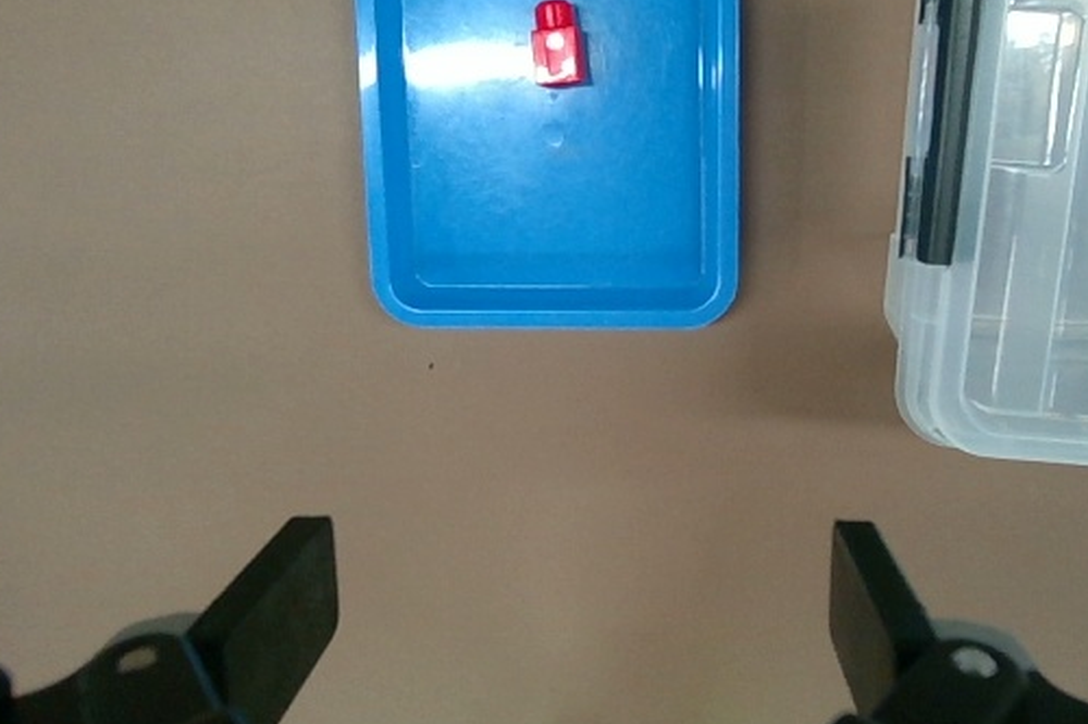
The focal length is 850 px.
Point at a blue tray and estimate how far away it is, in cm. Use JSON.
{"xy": [529, 205], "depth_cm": 62.4}
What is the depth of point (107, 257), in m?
0.653
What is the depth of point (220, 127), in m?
0.633
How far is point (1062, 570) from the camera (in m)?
0.642
